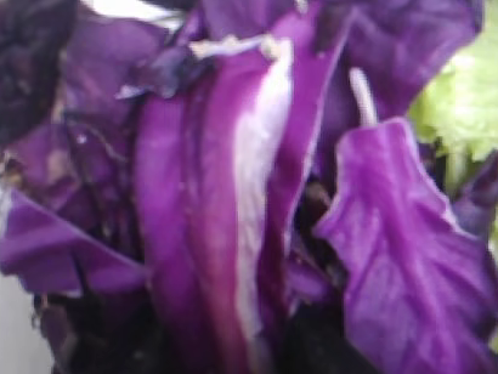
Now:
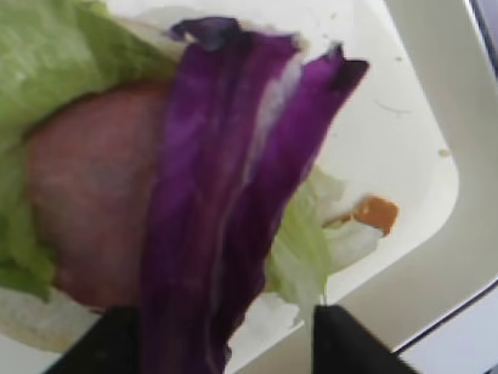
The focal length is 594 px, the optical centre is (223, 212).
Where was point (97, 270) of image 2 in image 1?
out of view
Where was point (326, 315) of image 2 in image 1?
on the gripper
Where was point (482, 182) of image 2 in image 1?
out of view
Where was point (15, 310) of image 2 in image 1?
out of view
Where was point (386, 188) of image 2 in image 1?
out of view
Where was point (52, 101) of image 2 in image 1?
out of view
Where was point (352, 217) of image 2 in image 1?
out of view
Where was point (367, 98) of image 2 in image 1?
out of view
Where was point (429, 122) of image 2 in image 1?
out of view
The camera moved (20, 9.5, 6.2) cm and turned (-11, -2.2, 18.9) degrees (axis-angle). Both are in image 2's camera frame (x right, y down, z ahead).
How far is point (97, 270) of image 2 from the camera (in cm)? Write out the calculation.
Match in image 1: out of view, so can't triangulate
Depth ≈ 14.6 cm
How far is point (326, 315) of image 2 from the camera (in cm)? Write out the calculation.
Match in image 1: it moves with the camera, so can't triangulate
Depth ≈ 11.1 cm
